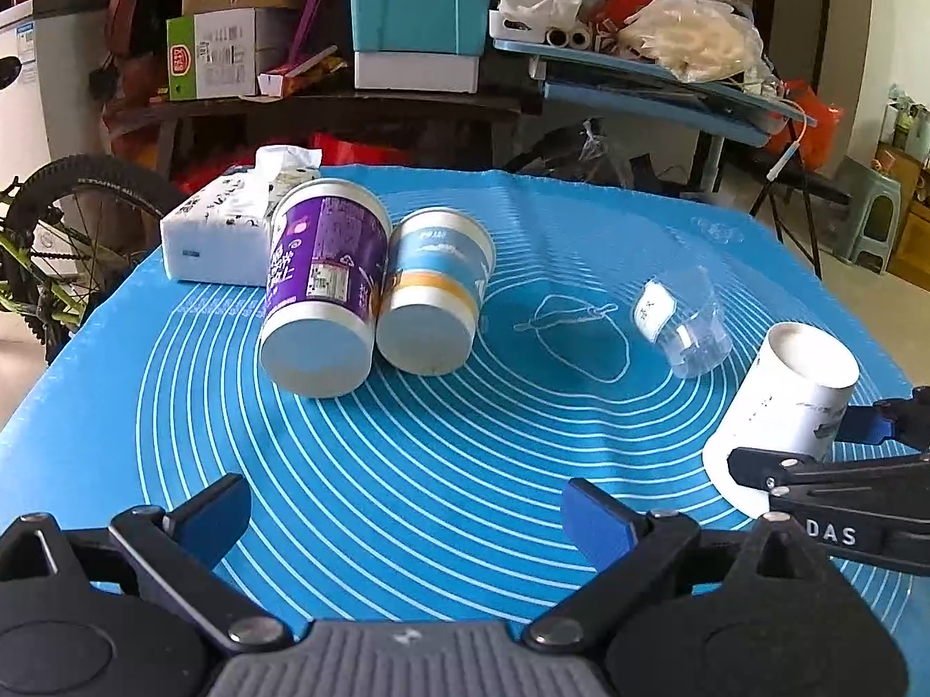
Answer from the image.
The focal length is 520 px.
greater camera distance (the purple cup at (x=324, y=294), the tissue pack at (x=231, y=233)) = the tissue pack
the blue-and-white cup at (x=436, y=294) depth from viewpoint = 10.0 inches
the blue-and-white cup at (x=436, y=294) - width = 2.0 inches
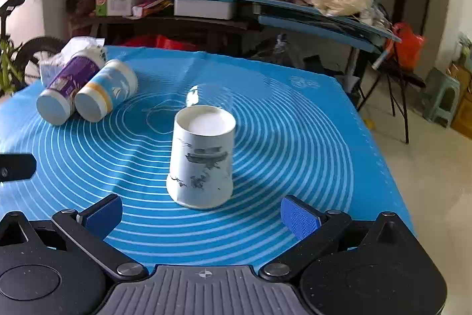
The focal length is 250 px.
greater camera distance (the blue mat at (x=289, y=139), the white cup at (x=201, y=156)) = the blue mat
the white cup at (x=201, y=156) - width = 2.1 inches
